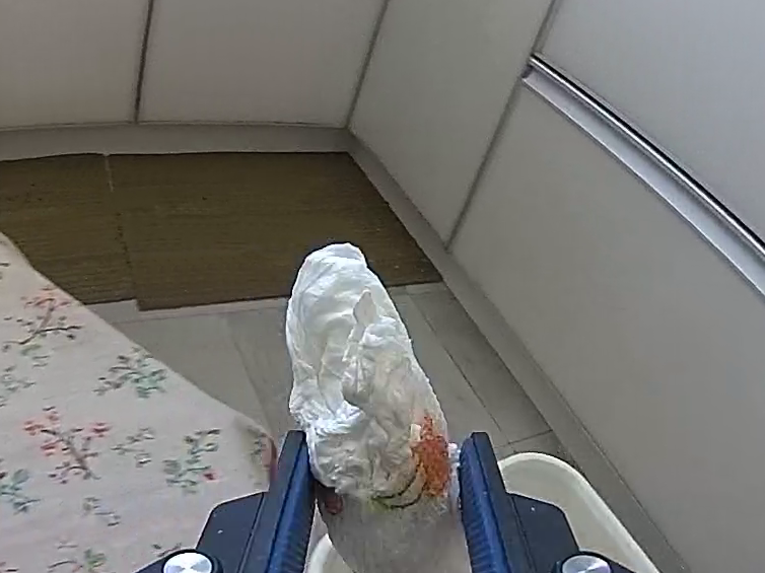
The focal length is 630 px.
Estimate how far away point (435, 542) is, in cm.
12.4
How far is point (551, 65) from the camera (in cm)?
71.0
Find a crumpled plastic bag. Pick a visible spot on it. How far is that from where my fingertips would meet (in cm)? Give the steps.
Where the fingertips would meet: at (390, 463), depth ≈ 13.1 cm
Crumpled plastic bag: at (367, 409), depth ≈ 11.5 cm
Ahead = object depth − fingertip depth = 11.5 − 13.1 = -1.6 cm
Right of the fingertips ≈ -0.4 cm
Down from the fingertips ≈ -1.5 cm
Distance = √(ahead² + right² + down²) = √((-1.6)² + (-0.4)² + (-1.5)²) = 2.2 cm
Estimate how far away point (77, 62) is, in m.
0.830
